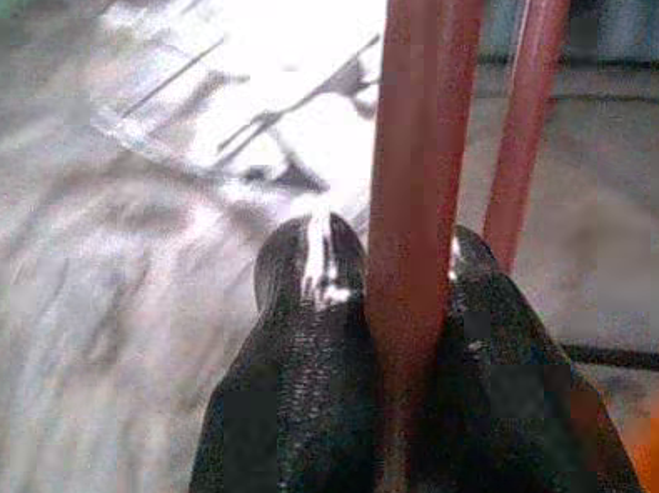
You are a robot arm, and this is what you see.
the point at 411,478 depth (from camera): 7.0cm
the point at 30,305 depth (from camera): 110.1cm
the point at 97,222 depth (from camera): 123.4cm
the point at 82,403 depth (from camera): 96.5cm
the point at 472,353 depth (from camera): 6.5cm
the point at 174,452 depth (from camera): 90.4cm
